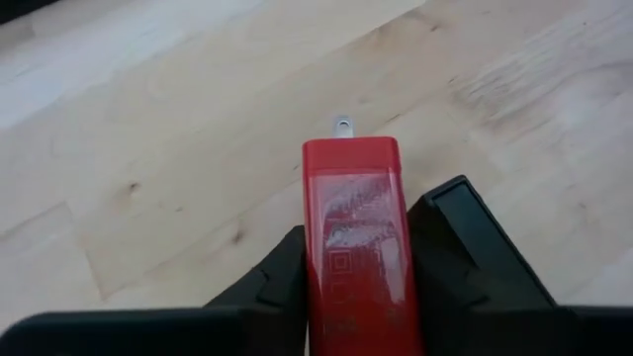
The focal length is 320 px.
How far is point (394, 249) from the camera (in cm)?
7.8
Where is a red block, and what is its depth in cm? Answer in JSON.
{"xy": [353, 246], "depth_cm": 7.9}
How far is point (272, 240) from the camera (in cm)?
12.4
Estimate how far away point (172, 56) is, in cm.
15.4
